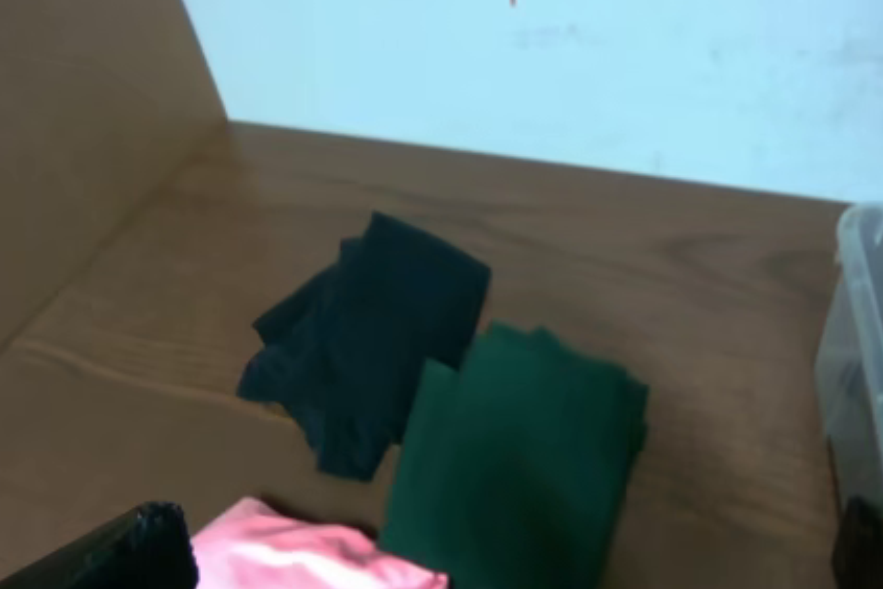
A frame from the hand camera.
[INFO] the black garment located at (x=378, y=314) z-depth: 511 millimeters
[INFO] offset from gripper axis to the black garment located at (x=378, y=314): 90 millimeters to the left, then 166 millimeters down
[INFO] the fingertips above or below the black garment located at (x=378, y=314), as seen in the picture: below
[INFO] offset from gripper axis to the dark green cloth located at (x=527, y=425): 17 millimeters to the right, then 173 millimeters down
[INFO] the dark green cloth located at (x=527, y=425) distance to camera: 400 millimeters
